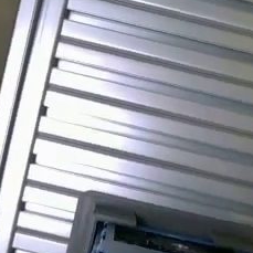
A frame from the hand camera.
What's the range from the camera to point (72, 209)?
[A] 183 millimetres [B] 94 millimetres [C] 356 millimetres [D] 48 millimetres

C

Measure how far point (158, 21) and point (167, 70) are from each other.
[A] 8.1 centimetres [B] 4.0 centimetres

B

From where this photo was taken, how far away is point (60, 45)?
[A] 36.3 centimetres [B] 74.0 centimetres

A

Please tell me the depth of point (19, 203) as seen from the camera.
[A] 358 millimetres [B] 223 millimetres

A

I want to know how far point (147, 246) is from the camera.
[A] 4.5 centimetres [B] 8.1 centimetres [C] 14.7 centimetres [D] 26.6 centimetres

D

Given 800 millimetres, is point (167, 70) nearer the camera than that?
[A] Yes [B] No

A

